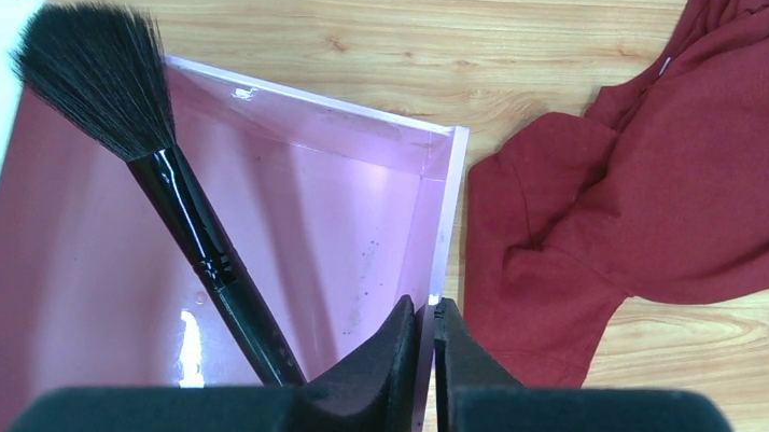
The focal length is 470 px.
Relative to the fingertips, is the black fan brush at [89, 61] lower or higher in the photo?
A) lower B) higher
B
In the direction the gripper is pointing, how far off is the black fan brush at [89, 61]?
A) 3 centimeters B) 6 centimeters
A
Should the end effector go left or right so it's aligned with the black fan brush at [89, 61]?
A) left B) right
A
